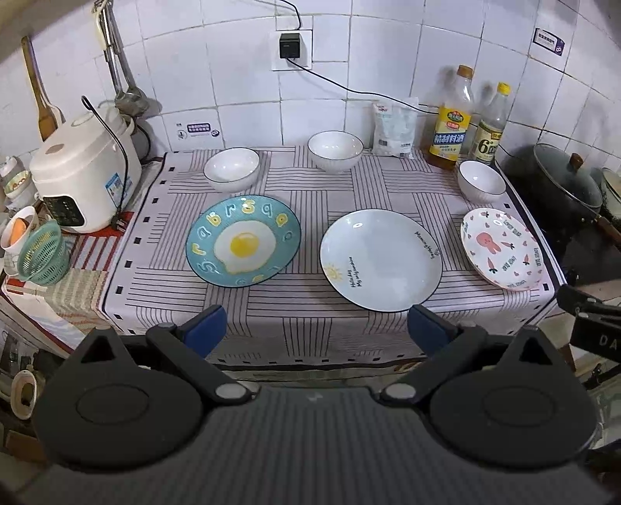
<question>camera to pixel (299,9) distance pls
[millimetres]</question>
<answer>431</answer>
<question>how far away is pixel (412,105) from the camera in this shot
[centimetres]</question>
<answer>58.6</answer>
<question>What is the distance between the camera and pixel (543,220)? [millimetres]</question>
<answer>577</answer>
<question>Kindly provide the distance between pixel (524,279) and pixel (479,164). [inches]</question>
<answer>11.5</answer>
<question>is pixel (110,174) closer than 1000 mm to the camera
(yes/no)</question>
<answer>Yes.</answer>
